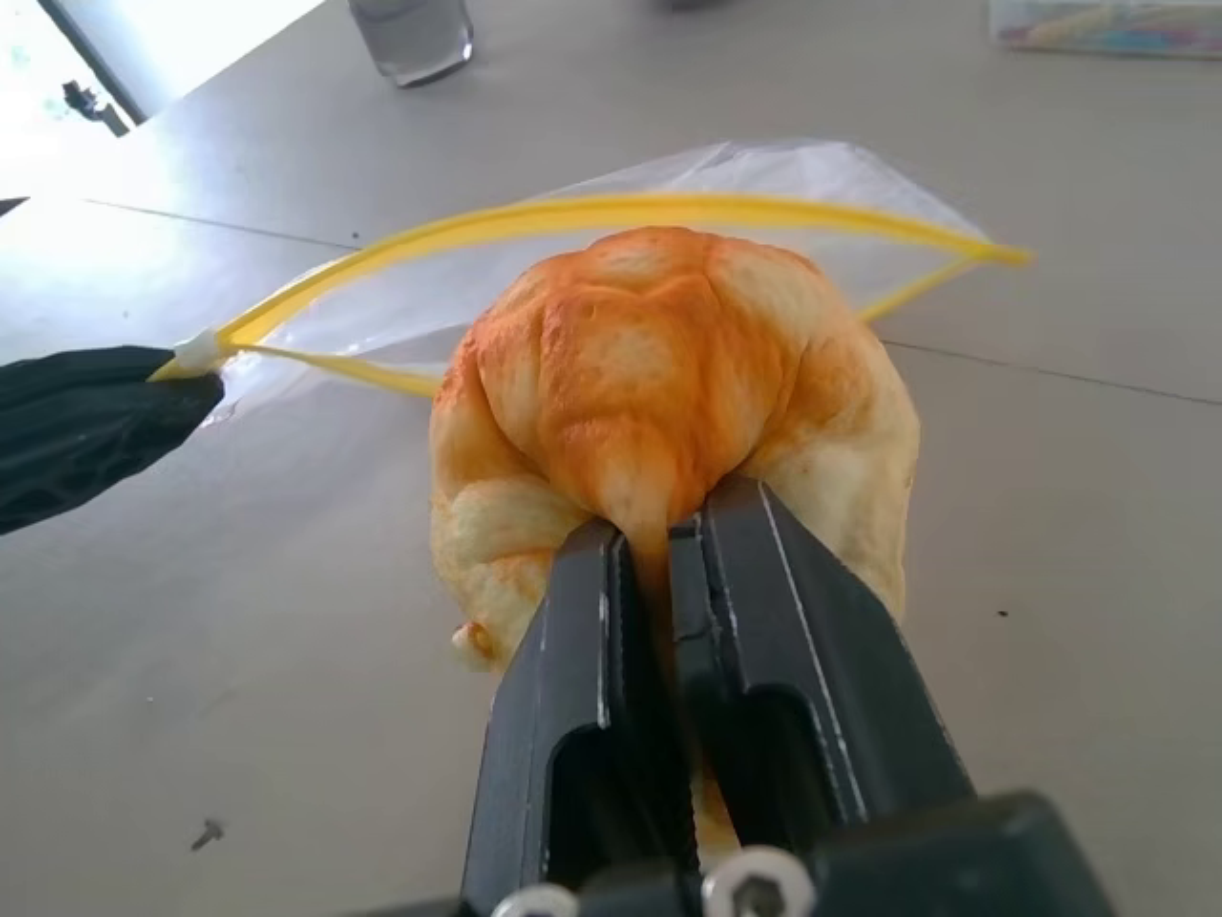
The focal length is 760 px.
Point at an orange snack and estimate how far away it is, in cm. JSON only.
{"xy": [659, 409], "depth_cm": 8.8}
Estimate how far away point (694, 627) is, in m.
0.068
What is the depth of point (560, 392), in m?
0.091
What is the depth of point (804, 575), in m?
0.069
